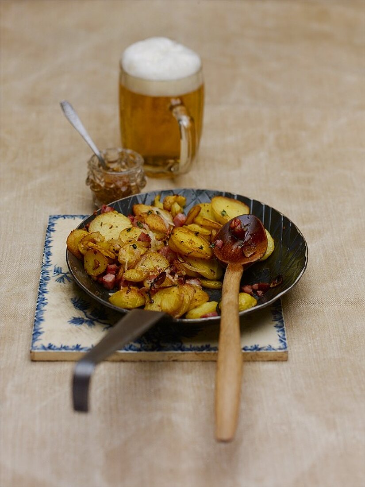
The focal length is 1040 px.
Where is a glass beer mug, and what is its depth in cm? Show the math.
Location: (161, 105)
Opposite edges: (156, 37), (167, 176)
Span in pixels = sqrt((167 - 156)^2 + (176 - 37)^2) = 139 px
Physical span ≈ 14.6 cm
Depth = focal length * physical span / span in pixels = 1040 * 14.6 / 139 = 109.2 cm
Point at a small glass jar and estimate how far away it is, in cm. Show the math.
Location: (115, 175)
Opposite edges: (92, 191), (142, 157)
Span in pixels = sqrt((142 - 92)^2 + (191 - 157)^2) = 60 px
Physical span ≈ 6.1 cm
Depth = focal length * physical span / span in pixels = 1040 * 6.1 / 60 = 105.7 cm
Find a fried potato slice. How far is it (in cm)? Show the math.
Location: (189, 243)
Opposite edges: (170, 235), (212, 254)
Span in pixels = sqrt((212 - 170)^2 + (254 - 235)^2) = 46 px
Physical span ≈ 3.8 cm
Depth = focal length * physical span / span in pixels = 1040 * 3.8 / 46 = 85.9 cm
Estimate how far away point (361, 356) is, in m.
0.833
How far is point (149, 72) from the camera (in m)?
1.063
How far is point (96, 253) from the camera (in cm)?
86.1
